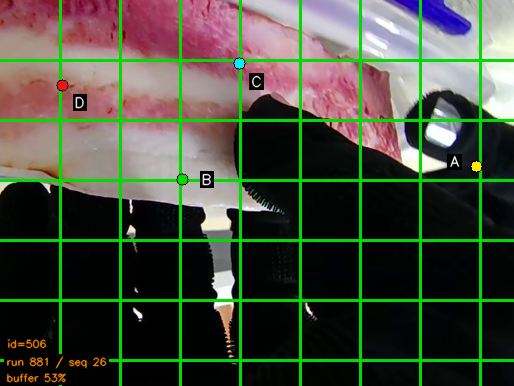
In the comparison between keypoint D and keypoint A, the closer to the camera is keypoint D.
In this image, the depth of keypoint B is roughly 9.7 cm.
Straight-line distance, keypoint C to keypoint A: 9.6 cm.
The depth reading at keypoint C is 10.7 cm.
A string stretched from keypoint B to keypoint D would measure 3.7 cm.
